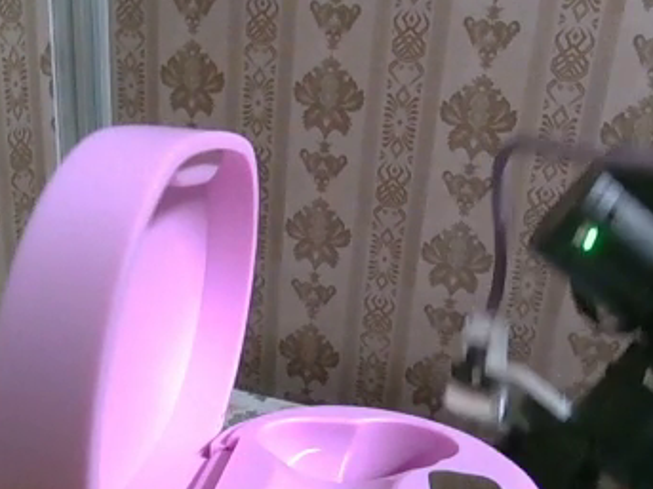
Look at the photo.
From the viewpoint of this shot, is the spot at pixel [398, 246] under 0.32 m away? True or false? False.
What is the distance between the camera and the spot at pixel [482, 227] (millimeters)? 693
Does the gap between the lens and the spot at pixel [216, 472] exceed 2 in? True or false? True.
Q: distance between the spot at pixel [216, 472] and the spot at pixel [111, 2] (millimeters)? 744
